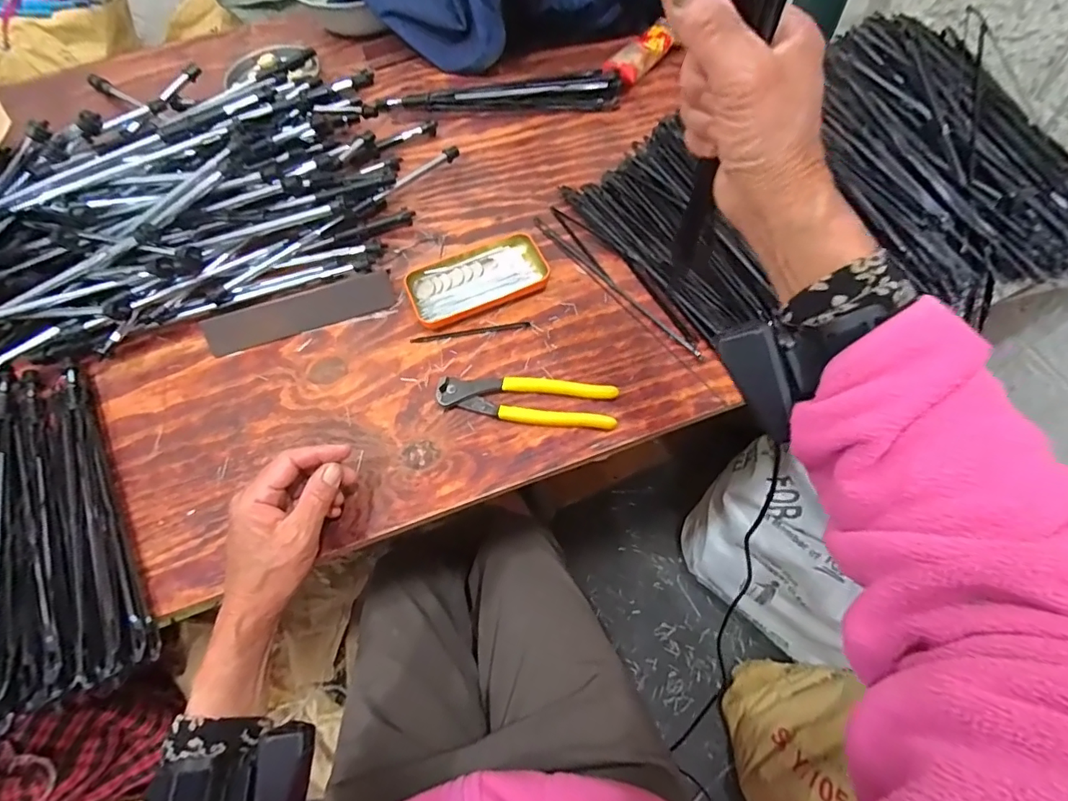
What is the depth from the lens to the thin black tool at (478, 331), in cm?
51.7
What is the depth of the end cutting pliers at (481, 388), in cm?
46.8
